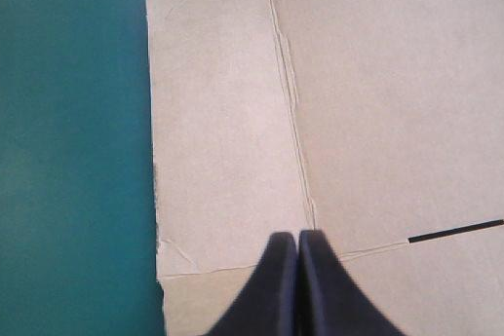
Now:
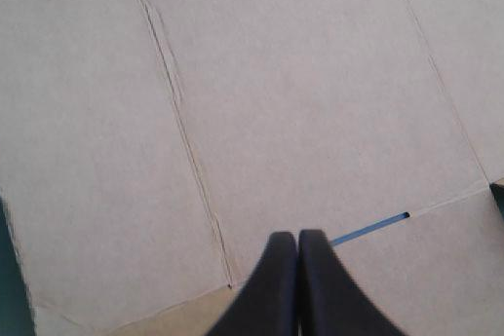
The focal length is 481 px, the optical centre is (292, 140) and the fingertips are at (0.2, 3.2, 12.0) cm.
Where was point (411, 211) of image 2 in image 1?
out of view
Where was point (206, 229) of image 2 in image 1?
[301, 209]
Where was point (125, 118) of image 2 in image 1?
[249, 115]
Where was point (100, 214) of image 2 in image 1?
[219, 183]
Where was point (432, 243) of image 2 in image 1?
out of view
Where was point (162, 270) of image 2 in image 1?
[259, 233]
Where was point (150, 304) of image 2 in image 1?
[245, 257]
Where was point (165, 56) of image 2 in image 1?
[287, 71]
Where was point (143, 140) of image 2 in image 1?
[260, 133]
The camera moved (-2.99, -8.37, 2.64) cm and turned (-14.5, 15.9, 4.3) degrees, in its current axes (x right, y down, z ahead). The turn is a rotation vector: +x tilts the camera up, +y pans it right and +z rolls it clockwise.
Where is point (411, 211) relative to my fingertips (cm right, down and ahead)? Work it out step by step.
Match in image 1: out of view, so can't triangulate
Depth by eye ~ 30.6 cm
Right of the camera = (x - centre x) * depth / focal length = (411 - 292) * 30.6 / 481 = 7.6 cm
Down from the camera = (y - centre y) * depth / focal length = (211 - 140) * 30.6 / 481 = 4.5 cm
Offset = (right, down, depth) - fingertips = (7.6, 4.5, 30.6) - (0.2, 3.2, 12.0) = (7.4, 1.3, 18.6) cm
Between the fingers? no
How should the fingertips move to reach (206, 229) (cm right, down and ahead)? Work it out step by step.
Match in image 1: (301, 209)
Lens distortion: small
With the camera's turn undone = (301, 209) rotated by (14.5, -15.9, -4.3) degrees = (165, 90)
Parallax in y = 90 - 229 = -139 px
Pixels from centre = 90 - 140 = -50 px
Depth = (focal length * move down - pixels from centre * move ahead) / parallax = (481 * (-8.37) - (-50) * 2.64) / (-139) = (-4025.97 - (-132)) / (-139) = -3893.97 / (-139) = 28.0 cm
Right of the camera = (x - centre x) * depth / focal length = (206 - 292) * 28.0 / 481 = -5.0 cm
Down from the camera = (y - centre y) * depth / focal length = (229 - 140) * 28.0 / 481 = 5.2 cm
Offset = (right, down, depth) - fingertips = (-5.0, 5.2, 28.0) - (0.2, 3.2, 12.0) = (-5.2, 2.0, 16.0) cm
Between the fingers? no
